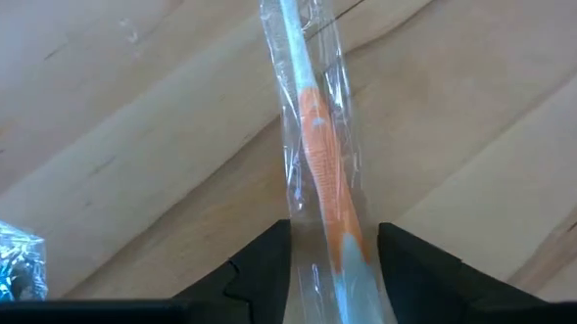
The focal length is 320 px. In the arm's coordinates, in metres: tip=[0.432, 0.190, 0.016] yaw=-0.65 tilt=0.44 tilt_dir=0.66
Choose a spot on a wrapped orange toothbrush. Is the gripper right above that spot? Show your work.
Wrapped orange toothbrush: at (321, 156)
Where the gripper would land: (335, 234)
Gap right in the image: about -0.007 m
Gap up in the image: about 0.025 m
Image right, in the arm's axes = (cos(yaw), sin(yaw)) = (cos(-0.65), sin(-0.65)) = (0.796, -0.605)
Image up, in the arm's axes = (-sin(yaw), cos(yaw)) = (0.605, 0.796)
Move = gap right * image right + gap up * image up = -0.007 * (0.796, -0.605) + 0.025 * (0.605, 0.796) = (0.010, 0.024) m
New position = tip + move = (0.432, 0.190) + (0.010, 0.024) = (0.442, 0.214) m
Length of the move = sqrt(0.010^2 + 0.024^2) = 0.026 m
Lined up (within 0.02 m)? 0.026 >= 0.02, so no
